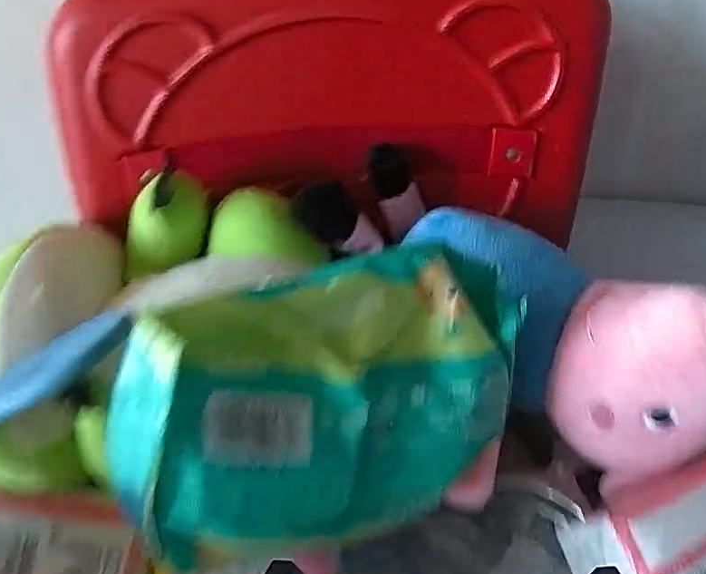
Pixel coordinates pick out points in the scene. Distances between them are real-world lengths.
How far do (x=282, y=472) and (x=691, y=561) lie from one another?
0.14m

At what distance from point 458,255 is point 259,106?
12.7cm

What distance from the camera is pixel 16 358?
19.4cm

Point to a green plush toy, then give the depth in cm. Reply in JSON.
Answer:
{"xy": [24, 326], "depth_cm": 20.0}

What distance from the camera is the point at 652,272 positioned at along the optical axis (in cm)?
40.0

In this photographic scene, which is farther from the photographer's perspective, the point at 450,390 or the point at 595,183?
the point at 595,183

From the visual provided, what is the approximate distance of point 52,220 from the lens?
465 millimetres

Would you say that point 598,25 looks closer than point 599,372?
No

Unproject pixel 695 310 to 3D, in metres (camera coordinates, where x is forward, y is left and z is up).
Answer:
(0.168, -0.118, -0.003)

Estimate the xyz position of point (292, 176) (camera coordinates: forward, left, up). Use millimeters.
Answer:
(266, 30, 54)

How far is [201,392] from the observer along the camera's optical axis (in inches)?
5.46

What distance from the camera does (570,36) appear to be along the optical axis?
0.779 feet

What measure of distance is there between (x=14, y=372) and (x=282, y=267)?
11.6cm

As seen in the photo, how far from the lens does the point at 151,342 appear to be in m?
0.13

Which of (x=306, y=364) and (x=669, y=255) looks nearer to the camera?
(x=306, y=364)

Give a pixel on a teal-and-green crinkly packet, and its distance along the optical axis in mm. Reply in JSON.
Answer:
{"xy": [305, 408], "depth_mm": 157}

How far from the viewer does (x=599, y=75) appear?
25.4 cm

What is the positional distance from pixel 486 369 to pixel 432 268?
0.125ft

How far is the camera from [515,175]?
0.28 m
